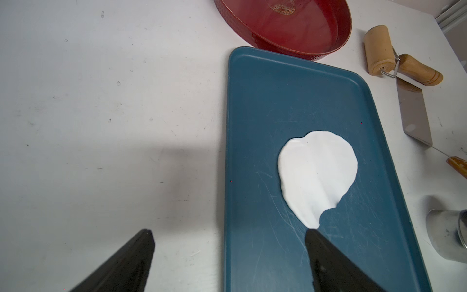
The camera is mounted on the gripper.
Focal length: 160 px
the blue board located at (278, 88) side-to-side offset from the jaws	7.5 cm to the right
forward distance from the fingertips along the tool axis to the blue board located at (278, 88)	20.4 cm
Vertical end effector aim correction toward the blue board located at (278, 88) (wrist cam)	Up
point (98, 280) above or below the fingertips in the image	Below
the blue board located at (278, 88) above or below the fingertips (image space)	Above
